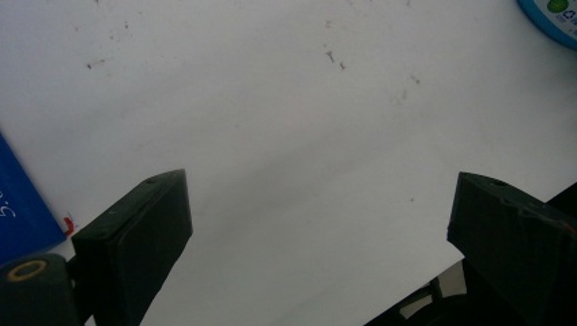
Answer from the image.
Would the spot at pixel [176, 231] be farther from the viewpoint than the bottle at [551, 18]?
no
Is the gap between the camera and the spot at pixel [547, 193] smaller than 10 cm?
no
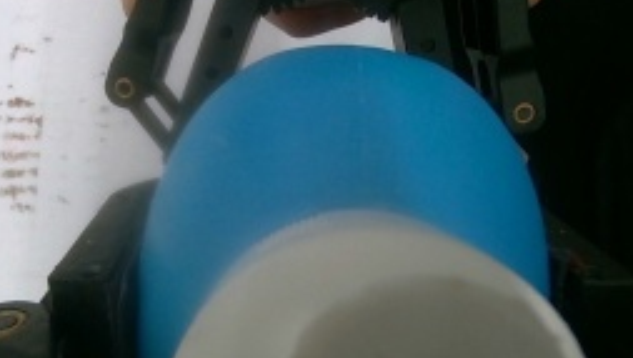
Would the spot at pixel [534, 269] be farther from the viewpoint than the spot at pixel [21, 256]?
no
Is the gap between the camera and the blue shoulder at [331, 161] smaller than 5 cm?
no
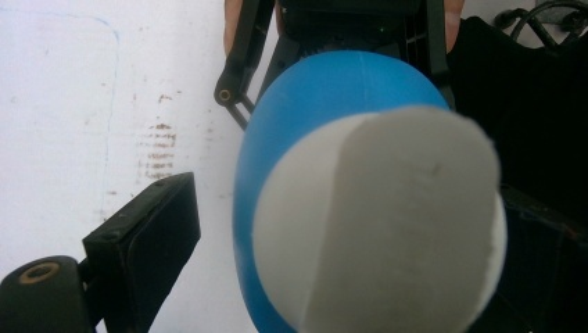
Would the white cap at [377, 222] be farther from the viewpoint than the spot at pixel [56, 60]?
no
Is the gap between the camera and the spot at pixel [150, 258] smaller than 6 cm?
no
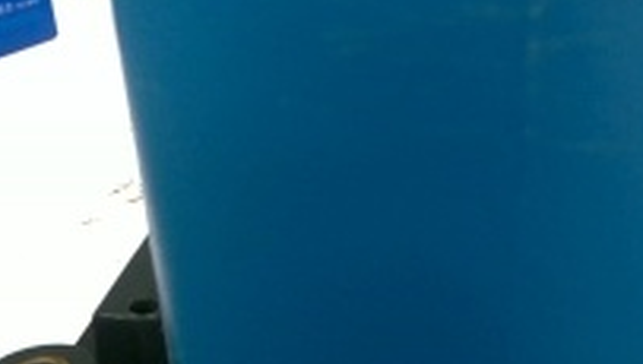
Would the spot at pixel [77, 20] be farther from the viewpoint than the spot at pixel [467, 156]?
yes
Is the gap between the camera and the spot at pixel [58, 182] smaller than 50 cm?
yes
